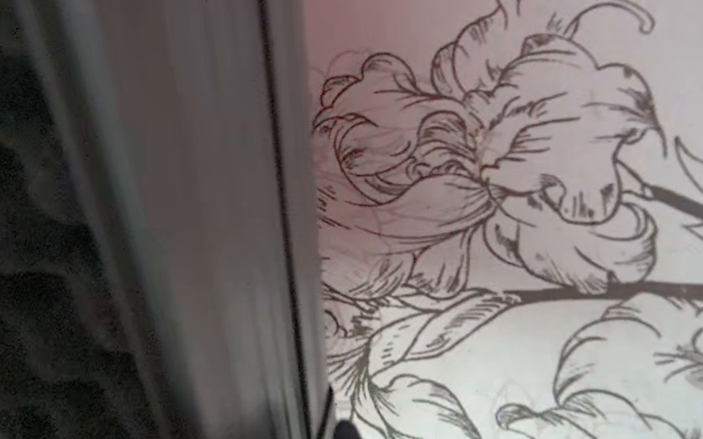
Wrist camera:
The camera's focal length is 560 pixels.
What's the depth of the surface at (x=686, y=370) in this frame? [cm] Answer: Looks like 15.0 centimeters.
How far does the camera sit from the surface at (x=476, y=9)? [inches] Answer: 6.1 inches, roughly.
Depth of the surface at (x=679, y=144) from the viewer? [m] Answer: The surface at (x=679, y=144) sits about 0.148 meters away.
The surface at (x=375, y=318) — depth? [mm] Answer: Its depth is about 162 millimeters.
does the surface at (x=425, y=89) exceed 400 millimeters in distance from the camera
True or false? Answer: false
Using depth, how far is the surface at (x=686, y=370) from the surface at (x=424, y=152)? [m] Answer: I'd say 0.077 meters.
